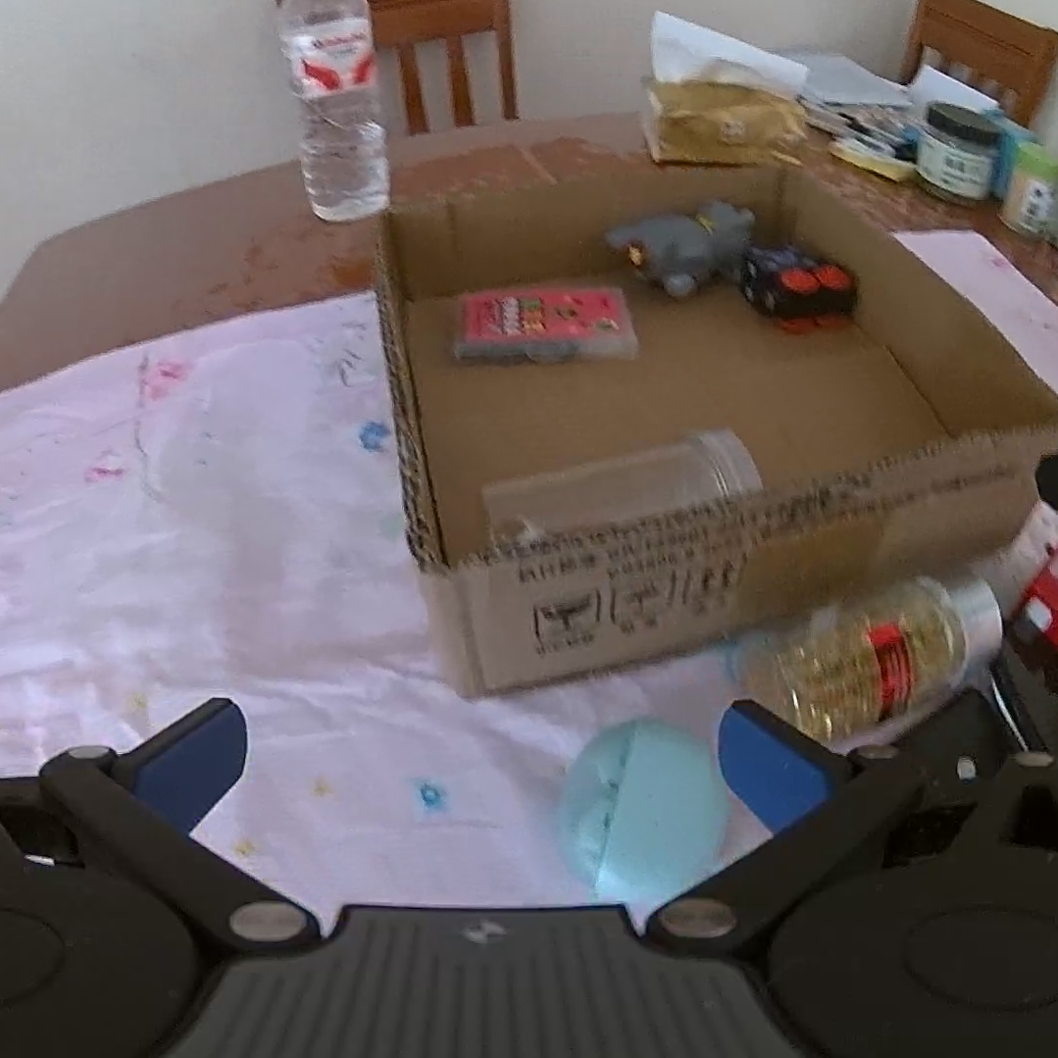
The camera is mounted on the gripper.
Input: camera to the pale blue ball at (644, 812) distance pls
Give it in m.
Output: 0.196 meters.
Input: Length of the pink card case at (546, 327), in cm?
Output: 8.5 centimeters.
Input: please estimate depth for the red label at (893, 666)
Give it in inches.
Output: 7.7 inches.
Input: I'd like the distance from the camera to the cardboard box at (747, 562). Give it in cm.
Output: 21.4 centimeters.
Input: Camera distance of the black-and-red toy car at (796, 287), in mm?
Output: 327 millimeters.
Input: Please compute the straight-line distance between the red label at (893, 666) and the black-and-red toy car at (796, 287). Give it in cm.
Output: 21.2 centimeters.
